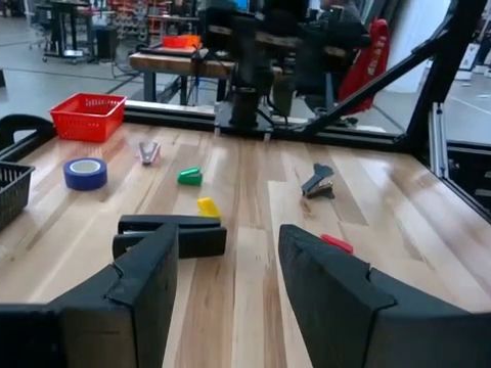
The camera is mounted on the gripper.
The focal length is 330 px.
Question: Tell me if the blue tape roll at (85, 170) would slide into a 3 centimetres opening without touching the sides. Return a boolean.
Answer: false

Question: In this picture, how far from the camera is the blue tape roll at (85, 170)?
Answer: 19.0 inches

